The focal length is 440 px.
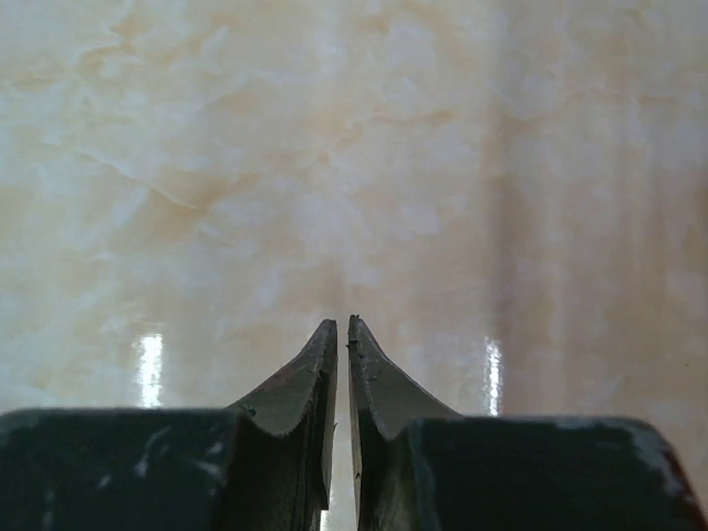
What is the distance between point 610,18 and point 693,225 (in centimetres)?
10.9

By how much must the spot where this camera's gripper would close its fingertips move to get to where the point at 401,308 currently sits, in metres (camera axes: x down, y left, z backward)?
(-0.002, -0.026, -0.058)

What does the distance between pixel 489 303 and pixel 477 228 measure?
0.119 feet

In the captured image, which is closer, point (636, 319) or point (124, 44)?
point (636, 319)

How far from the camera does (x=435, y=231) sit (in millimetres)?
208

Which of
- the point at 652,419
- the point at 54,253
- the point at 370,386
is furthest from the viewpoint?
the point at 54,253

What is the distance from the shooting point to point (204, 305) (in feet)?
0.694

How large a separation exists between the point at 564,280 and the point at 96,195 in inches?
9.24

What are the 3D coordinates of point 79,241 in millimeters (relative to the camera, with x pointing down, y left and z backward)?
(-14, 139, -217)

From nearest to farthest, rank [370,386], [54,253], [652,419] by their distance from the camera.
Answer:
[370,386] < [652,419] < [54,253]

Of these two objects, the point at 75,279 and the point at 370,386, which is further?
the point at 75,279

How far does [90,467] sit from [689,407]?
0.801 ft

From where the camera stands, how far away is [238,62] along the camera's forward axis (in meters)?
0.219

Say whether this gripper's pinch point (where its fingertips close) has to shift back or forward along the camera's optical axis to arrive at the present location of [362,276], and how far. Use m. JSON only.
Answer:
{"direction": "forward", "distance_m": 0.060}

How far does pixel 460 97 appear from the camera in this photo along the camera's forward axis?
0.696 ft

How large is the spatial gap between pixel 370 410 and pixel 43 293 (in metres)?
0.214

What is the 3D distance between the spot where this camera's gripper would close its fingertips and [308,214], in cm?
8.1

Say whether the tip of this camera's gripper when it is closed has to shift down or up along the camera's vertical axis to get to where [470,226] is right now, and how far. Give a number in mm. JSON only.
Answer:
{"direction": "up", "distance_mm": 41}

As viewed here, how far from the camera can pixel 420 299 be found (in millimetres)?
206

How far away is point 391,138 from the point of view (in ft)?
0.697

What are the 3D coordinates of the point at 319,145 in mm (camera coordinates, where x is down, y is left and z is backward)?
(-61, 17, -214)

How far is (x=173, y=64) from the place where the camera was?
221 millimetres

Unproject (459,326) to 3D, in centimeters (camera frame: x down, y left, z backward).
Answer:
(2.7, -5.0, -20.4)

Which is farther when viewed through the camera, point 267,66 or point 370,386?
point 267,66

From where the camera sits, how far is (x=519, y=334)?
0.665 ft

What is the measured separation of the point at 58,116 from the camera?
0.223 metres

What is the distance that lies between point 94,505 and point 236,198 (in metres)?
0.196
